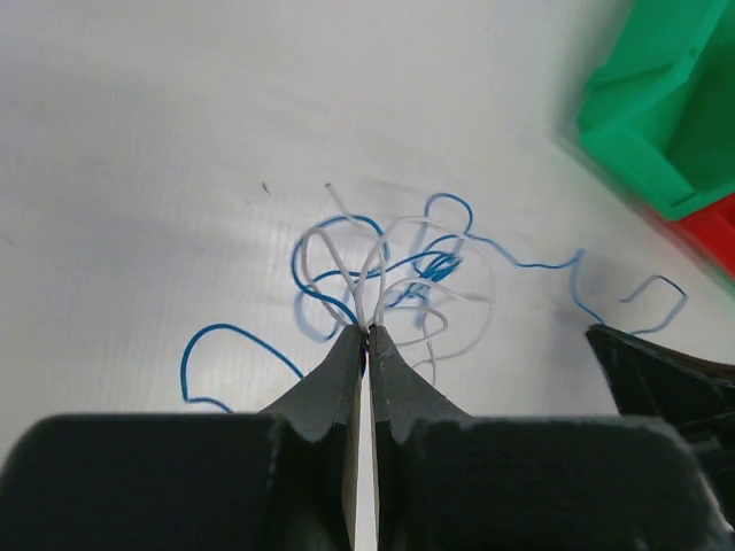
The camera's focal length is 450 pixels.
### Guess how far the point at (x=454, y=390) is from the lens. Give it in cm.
33.9 centimeters.

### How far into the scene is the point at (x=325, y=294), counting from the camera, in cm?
28.7 centimeters.

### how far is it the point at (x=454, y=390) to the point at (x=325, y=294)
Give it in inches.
5.1 inches.

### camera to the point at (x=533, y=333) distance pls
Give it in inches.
14.2 inches.

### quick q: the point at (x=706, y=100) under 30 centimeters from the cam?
No.

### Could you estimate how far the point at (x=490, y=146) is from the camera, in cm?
31.7 centimeters.

